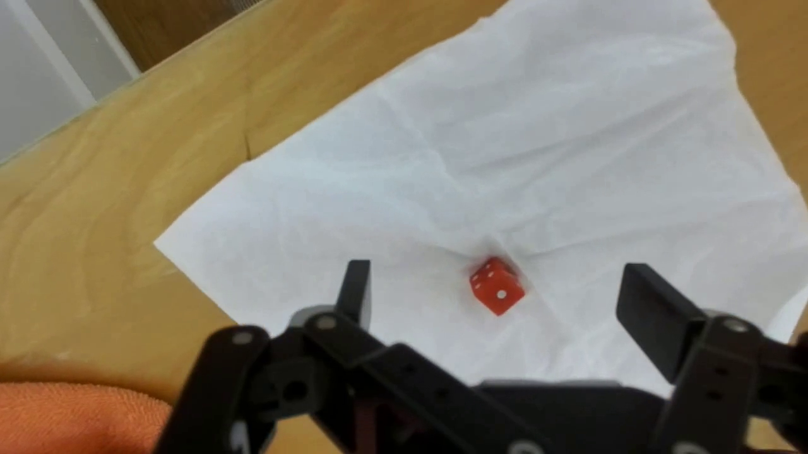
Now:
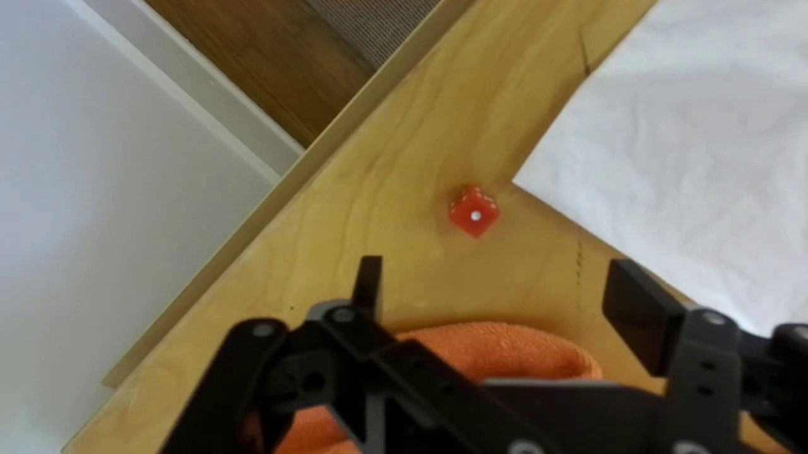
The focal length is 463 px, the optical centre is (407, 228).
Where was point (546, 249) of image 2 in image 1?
[201, 330]
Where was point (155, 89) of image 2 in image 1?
[14, 30]
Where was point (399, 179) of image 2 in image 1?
[48, 222]
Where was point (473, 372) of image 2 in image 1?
[101, 439]
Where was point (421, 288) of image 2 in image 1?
[63, 339]
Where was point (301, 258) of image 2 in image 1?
out of view
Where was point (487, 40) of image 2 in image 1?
[154, 114]
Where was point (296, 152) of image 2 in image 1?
hidden
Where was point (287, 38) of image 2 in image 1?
[194, 26]
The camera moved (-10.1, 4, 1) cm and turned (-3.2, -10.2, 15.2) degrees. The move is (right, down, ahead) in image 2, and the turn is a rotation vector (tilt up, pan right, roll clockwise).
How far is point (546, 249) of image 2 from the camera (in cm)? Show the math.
In image 1: (201, 330)
Lens distortion: small
Without the rotation = (201, 330) rotated by (3.2, 10.2, -15.2) degrees = (322, 335)
Parallax in x = 322 - 546 = -224 px
Pixels from centre = 322 - 407 = -85 px
Depth = (focal length * move right - pixels from centre * move ahead) / parallax = (463 * (-10.1) - (-85) * 1) / (-224) = (-4676.3 - (-85)) / (-224) = -4591.3 / (-224) = 20.5 cm
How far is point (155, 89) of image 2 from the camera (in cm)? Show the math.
In image 1: (14, 30)
Lens distortion: small
Without the rotation = (14, 30) rotated by (3.2, 10.2, -15.2) degrees = (97, 115)
Parallax in x = 97 - 155 = -58 px
Pixels from centre = 97 - 407 = -310 px
Depth = (focal length * move right - pixels from centre * move ahead) / parallax = (463 * (-10.1) - (-310) * 1) / (-58) = (-4676.3 - (-310)) / (-58) = -4366.3 / (-58) = 75.3 cm
